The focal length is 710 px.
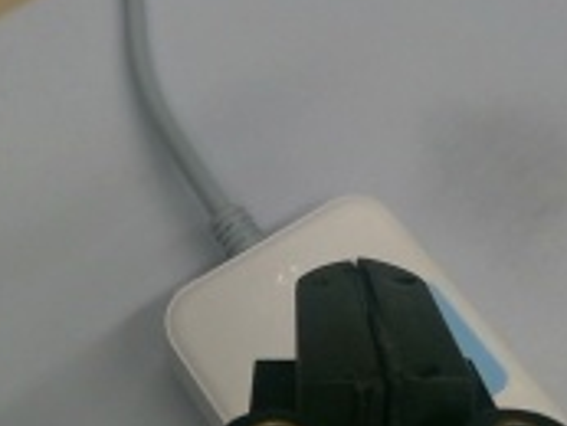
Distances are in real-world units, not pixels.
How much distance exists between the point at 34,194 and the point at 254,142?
7.2cm

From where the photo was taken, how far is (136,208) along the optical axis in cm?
22.2

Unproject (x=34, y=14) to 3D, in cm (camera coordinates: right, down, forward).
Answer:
(-8.7, -6.9, 25.6)

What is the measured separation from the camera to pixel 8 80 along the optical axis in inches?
9.48

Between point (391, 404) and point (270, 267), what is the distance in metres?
0.11

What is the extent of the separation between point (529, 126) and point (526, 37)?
41 millimetres

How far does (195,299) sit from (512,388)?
0.271 feet

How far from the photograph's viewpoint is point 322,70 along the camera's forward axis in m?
0.26

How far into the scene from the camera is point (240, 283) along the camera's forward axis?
182 millimetres

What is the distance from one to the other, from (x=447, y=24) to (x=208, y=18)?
8.9 cm

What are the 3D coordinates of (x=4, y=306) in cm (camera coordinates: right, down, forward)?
(-8.0, 2.7, 20.3)

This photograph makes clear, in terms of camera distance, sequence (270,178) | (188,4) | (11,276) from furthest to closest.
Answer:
(188,4), (270,178), (11,276)

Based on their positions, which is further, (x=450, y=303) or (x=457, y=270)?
(x=457, y=270)

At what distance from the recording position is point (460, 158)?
0.24 metres

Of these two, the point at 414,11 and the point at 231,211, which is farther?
the point at 414,11

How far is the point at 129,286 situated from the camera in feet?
0.69

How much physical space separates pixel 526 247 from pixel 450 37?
8.7cm

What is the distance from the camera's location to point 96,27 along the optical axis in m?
0.26

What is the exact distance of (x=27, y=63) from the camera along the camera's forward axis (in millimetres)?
245

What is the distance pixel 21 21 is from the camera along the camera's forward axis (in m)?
0.25

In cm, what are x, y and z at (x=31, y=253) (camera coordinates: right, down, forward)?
(-7.5, 1.3, 21.1)

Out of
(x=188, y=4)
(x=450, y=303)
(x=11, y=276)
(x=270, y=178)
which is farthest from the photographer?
(x=188, y=4)
